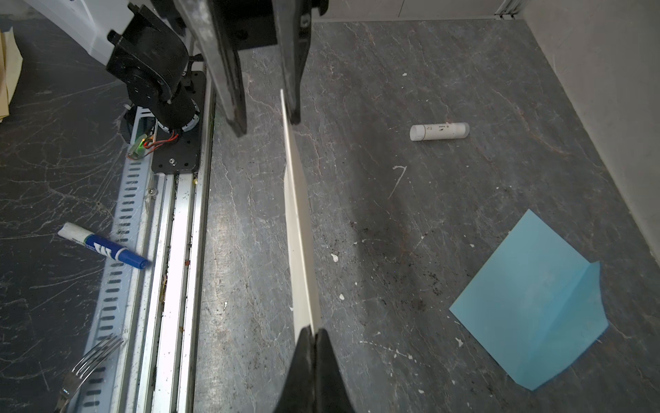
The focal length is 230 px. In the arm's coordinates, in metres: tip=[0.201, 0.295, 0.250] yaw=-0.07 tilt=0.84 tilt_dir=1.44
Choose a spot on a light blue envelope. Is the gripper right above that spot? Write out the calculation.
Light blue envelope: pixel (535, 308)
Where the gripper would land: (301, 313)
Gap right in the image ≈ 0.338 m
Gap up in the image ≈ 0.003 m
Image right, in the arm's axes = (cos(yaw), sin(yaw)) = (cos(-0.07), sin(-0.07)) = (0.998, -0.070)
Image up, in the arm's axes = (-sin(yaw), cos(yaw)) = (0.070, 0.998)
Move = gap right × image right + gap up × image up = 0.338 × (0.998, -0.070) + 0.003 × (0.070, 0.998) = (0.338, -0.021) m
Target = tip + move = (0.201, 0.295) + (0.338, -0.021) = (0.539, 0.274) m
Length of the move = √(0.338² + (-0.021)²) = 0.339 m
Lined up (within 0.02 m)? 0.339 ≥ 0.02, so no
